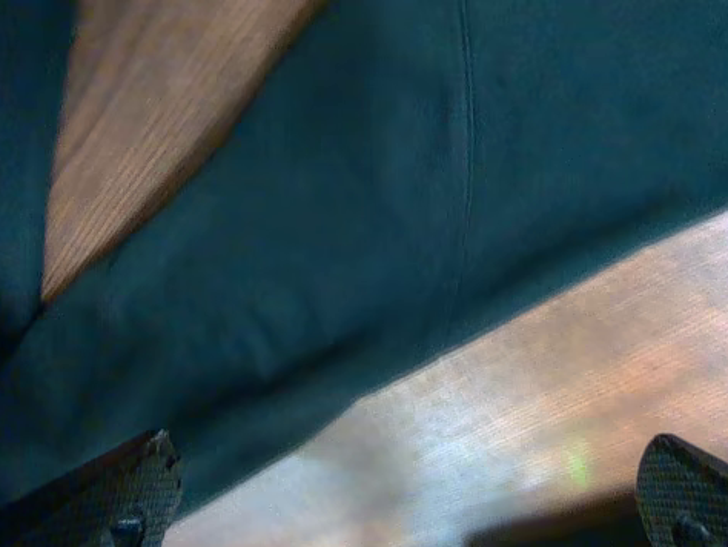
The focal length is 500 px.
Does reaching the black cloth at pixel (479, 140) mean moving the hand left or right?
Right
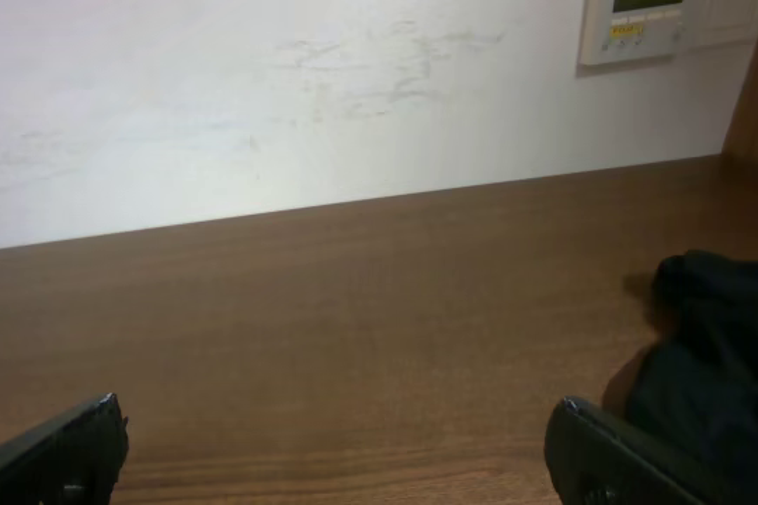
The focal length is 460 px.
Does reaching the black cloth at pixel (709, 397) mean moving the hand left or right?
Right
